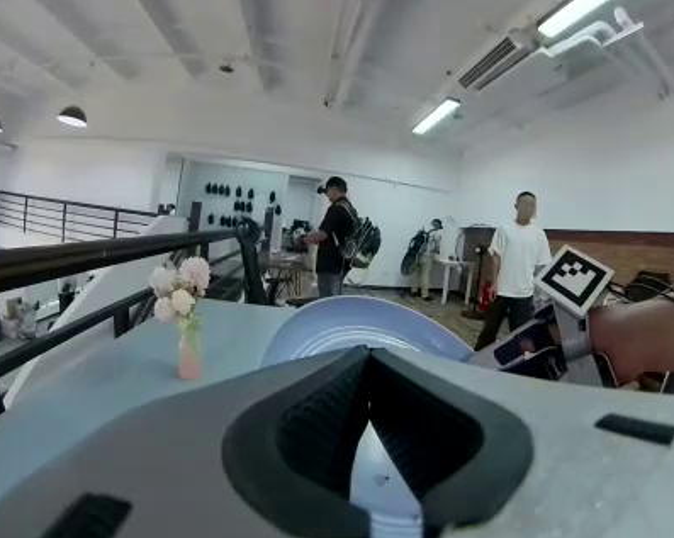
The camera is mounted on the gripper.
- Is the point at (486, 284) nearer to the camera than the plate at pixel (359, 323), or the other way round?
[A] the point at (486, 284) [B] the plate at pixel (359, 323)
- [B] the plate at pixel (359, 323)
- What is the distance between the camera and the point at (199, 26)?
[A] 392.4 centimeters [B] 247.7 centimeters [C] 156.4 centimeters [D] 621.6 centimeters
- [B] 247.7 centimeters
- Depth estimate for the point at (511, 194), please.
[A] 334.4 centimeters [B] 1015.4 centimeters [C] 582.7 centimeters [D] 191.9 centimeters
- [A] 334.4 centimeters
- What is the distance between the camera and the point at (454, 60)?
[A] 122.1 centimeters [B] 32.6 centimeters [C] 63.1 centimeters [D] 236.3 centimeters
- [D] 236.3 centimeters
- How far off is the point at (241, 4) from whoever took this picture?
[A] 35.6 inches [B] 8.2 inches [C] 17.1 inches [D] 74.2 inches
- [D] 74.2 inches
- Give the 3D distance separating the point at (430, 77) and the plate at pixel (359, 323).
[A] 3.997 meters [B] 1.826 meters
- [A] 3.997 meters
